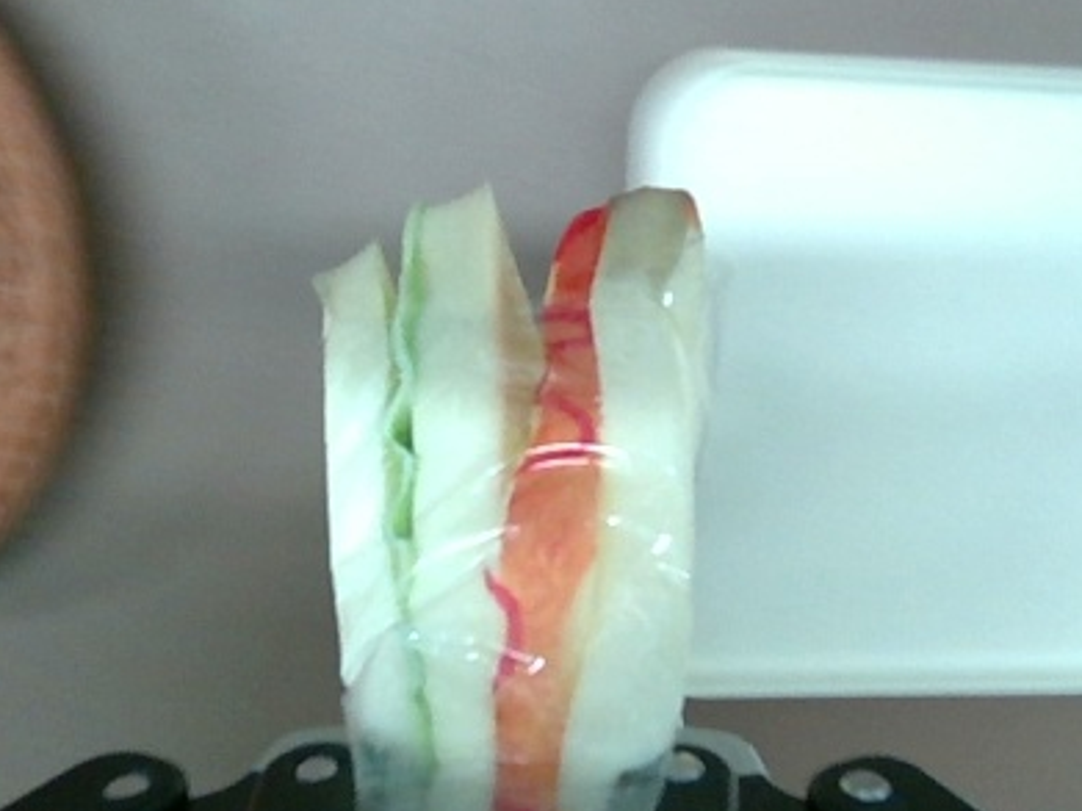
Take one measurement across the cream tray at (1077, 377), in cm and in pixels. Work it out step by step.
Real size ≈ 27.4 cm
Opposite edges: (1058, 70), (1058, 693)
Size in the image = 693 − 70 = 623 px
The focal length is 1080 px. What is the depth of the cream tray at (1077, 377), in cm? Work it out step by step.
Distance = focal length × real size / size in the image = 1080 × 27.4 / 623 = 47.5 cm
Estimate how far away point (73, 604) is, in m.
0.43
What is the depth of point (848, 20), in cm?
40.3
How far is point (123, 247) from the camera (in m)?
0.40
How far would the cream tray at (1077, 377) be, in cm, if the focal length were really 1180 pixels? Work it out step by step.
Distance = focal length × real size / size in the image = 1180 × 27.4 / 623 = 51.9 cm
